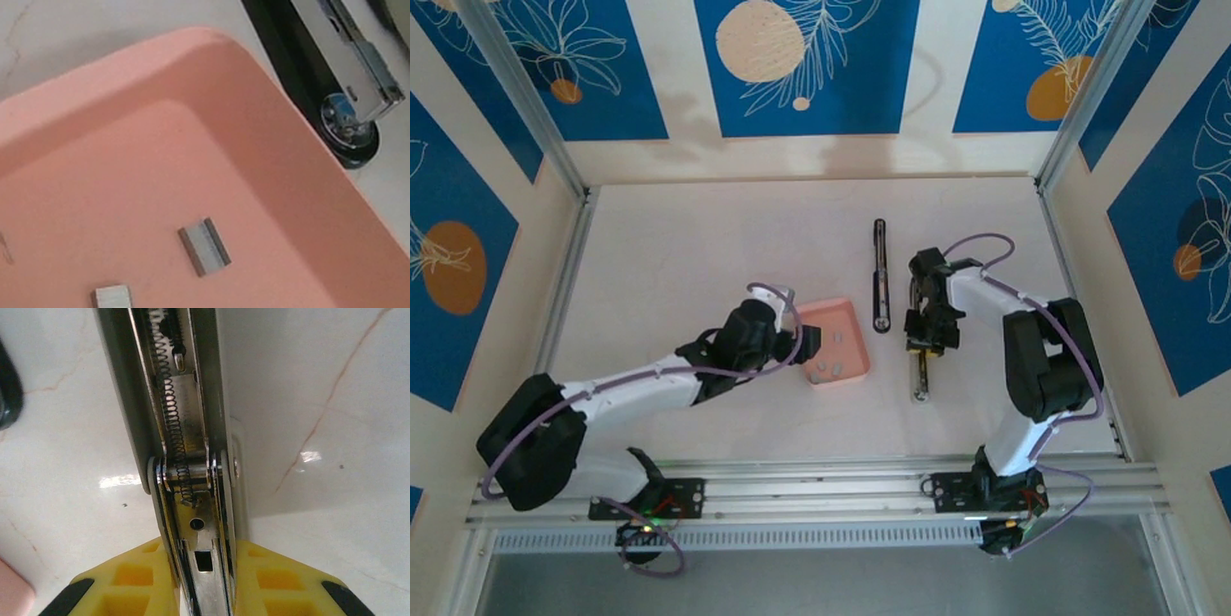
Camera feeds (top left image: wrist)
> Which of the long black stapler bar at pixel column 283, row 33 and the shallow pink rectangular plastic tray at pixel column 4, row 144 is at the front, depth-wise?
the shallow pink rectangular plastic tray
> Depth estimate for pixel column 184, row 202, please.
23.5cm
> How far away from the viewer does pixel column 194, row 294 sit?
22.0cm
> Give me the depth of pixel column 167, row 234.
22.6cm
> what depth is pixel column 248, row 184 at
24.9cm
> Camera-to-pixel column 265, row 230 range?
24.3cm
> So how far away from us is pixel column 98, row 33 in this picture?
25.6cm
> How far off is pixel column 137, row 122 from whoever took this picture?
24.2cm
